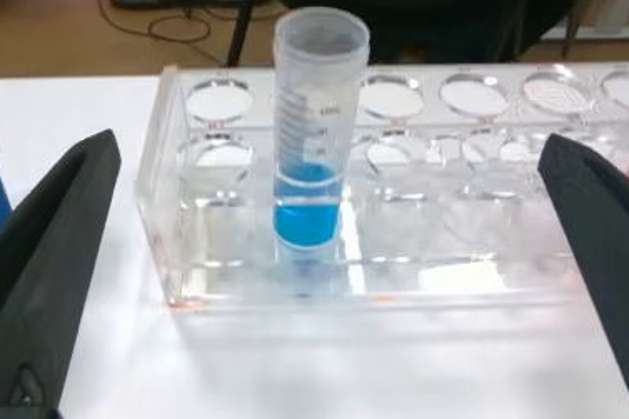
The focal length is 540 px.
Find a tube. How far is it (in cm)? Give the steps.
Pixel: (314, 139)
Edge pixels: (274, 134), (352, 134)
Apparent span = 352 - 274 = 78 px
Physical span ≈ 2.7 cm
Depth = focal length · physical span / apparent span = 540 · 2.7 / 78 = 18.7 cm
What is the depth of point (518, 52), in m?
1.143
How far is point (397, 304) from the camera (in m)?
0.236
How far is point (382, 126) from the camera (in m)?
0.228
